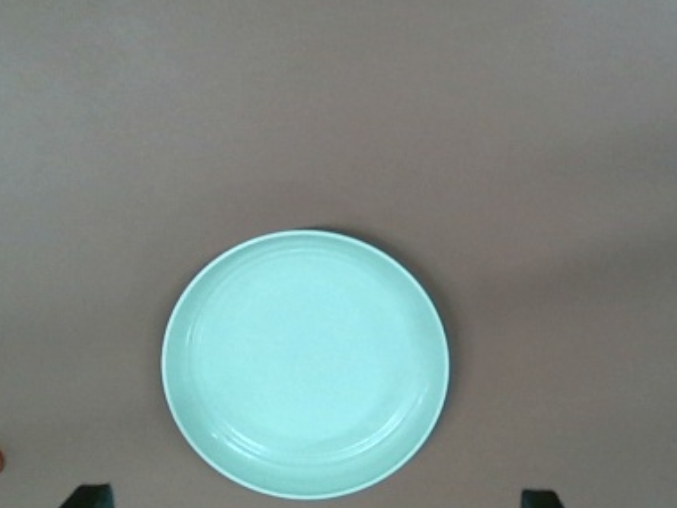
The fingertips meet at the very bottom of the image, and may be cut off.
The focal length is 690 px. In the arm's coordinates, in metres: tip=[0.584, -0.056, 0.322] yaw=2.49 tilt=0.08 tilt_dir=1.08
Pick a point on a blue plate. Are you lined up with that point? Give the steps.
Blue plate: at (307, 348)
Spot straight below the gripper: (342, 252)
Offset right in the image: about -0.027 m
Offset up in the image: about -0.072 m
Image right, in the arm's axes = (cos(yaw), sin(yaw)) = (cos(2.49), sin(2.49)) = (-0.795, 0.606)
Image up, in the arm's axes = (-sin(yaw), cos(yaw)) = (-0.606, -0.795)
Move = offset right * image right + offset up * image up = -0.027 * (-0.795, 0.606) + (-0.072) * (-0.606, -0.795) = (0.065, 0.041) m
New position = tip + move = (0.584, -0.056) + (0.065, 0.041) = (0.649, -0.015) m
Distance to move = sqrt(0.065^2 + 0.041^2) = 0.077 m
Lined up (within 0.02 m)? 0.077 >= 0.02, so no
